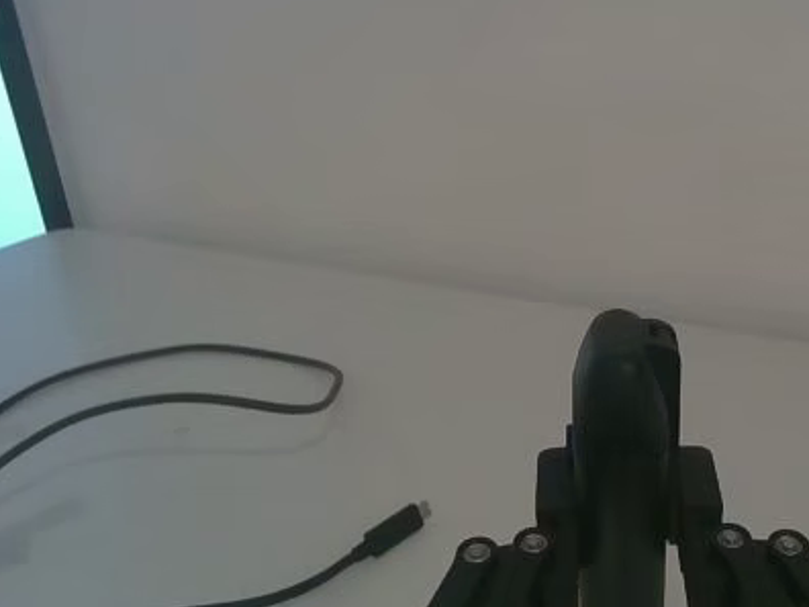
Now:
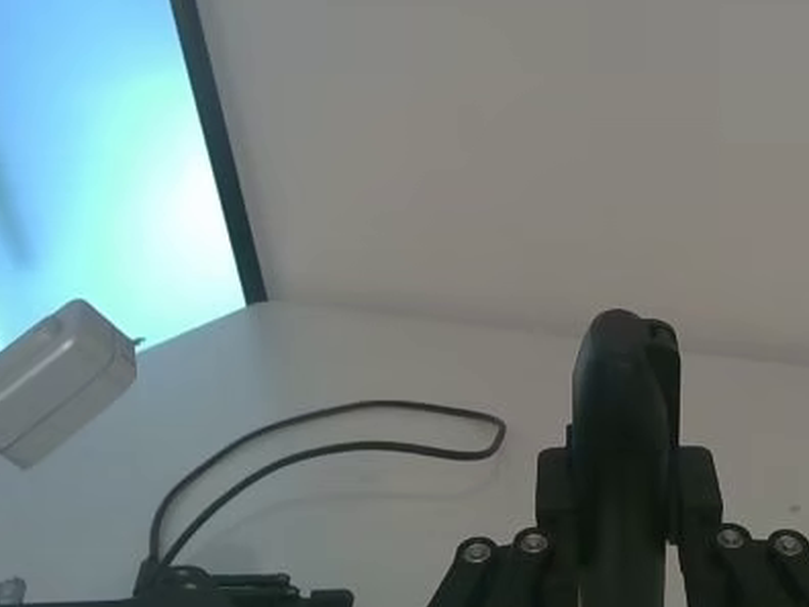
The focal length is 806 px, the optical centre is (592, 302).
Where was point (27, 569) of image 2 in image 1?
out of view
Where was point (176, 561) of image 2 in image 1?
out of view
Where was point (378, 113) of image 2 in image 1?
[208, 27]
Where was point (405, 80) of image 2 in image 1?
out of view
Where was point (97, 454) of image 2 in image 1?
out of view
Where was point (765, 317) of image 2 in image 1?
[616, 272]
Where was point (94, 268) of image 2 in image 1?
out of view
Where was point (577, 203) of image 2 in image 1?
[428, 143]
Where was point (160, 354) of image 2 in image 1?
out of view
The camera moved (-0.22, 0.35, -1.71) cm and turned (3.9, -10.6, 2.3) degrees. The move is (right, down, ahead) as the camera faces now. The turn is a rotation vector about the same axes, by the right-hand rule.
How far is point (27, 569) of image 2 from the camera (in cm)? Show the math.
Match in image 1: out of view, so can't triangulate
Estimated depth ~ 44.2 cm
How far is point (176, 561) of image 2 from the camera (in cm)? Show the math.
Match in image 1: out of view, so can't triangulate
Estimated depth ~ 43.6 cm
